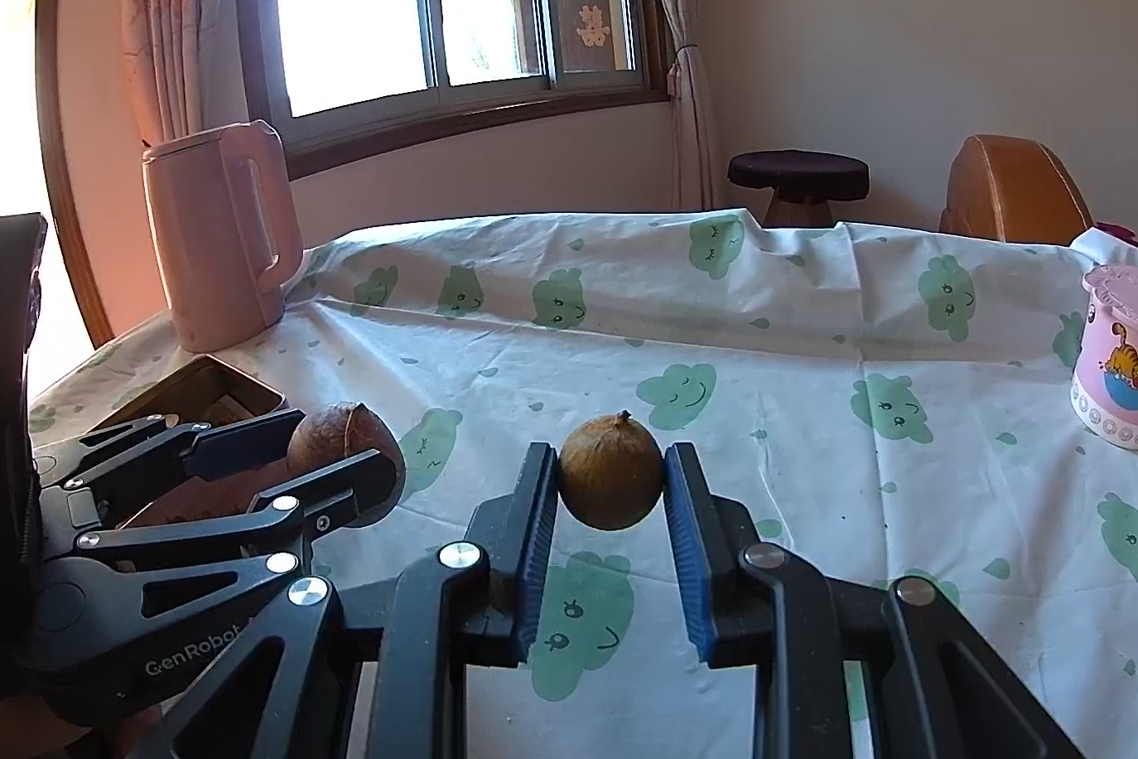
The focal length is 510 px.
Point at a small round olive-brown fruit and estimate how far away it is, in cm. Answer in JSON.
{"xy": [610, 479], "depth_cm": 11.0}
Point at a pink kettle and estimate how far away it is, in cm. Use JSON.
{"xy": [224, 224], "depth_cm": 38.4}
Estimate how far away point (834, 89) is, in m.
2.008
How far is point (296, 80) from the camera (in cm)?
104.6
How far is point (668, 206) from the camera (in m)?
2.383
